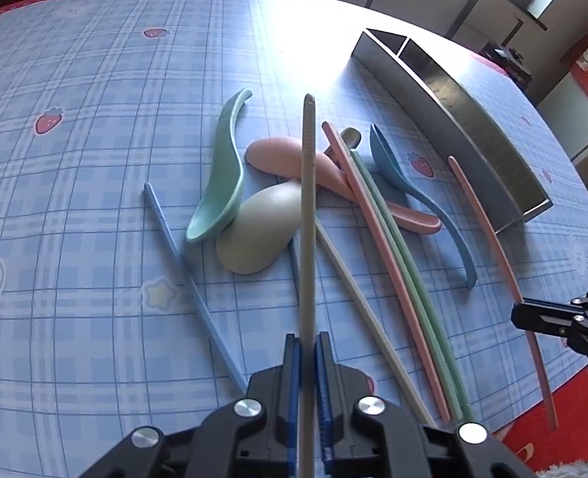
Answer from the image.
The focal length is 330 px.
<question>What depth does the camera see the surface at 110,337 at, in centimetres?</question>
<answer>14cm</answer>
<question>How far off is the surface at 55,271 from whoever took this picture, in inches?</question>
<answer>6in</answer>
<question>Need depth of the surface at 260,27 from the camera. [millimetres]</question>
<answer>338mm</answer>
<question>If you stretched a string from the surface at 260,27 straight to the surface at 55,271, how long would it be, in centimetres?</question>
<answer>35cm</answer>
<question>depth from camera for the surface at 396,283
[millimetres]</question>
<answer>200mm</answer>
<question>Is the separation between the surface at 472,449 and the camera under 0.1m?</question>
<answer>yes</answer>
